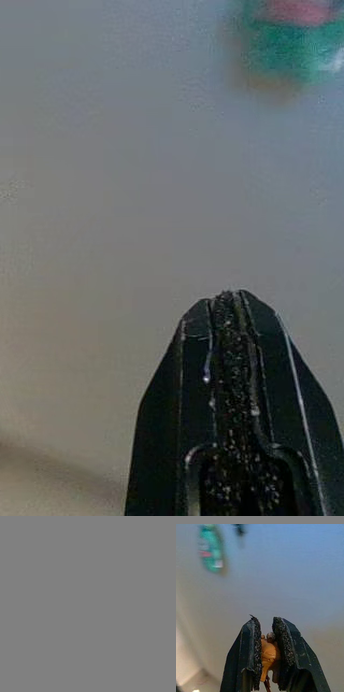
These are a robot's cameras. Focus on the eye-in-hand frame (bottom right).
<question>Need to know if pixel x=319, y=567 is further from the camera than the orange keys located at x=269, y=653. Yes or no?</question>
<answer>Yes</answer>
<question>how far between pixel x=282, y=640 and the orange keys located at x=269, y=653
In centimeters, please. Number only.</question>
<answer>1.1</answer>
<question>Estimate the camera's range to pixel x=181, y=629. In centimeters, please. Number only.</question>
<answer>89.3</answer>
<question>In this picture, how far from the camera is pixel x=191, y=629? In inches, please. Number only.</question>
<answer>31.1</answer>
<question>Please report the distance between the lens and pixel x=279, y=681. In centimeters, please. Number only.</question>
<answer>8.3</answer>
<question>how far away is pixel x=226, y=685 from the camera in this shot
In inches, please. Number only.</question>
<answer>2.5</answer>
